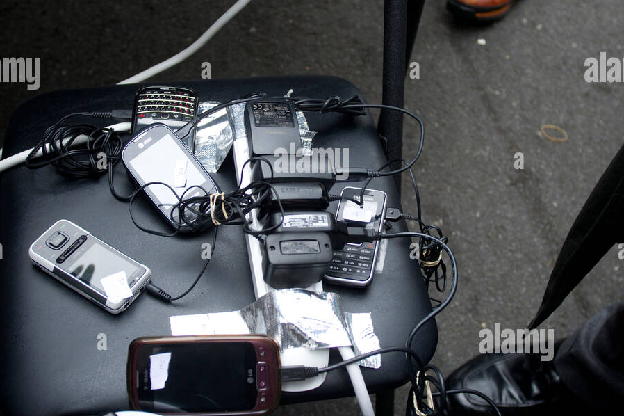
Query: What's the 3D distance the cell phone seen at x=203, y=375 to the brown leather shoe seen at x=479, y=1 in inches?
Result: 41.3 in
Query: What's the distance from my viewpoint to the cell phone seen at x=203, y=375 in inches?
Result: 27.2 in
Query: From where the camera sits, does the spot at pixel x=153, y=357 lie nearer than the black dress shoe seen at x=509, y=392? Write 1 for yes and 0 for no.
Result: 1
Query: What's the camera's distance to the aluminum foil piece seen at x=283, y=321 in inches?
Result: 27.9 in
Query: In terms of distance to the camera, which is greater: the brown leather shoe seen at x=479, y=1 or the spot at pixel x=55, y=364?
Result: the brown leather shoe seen at x=479, y=1
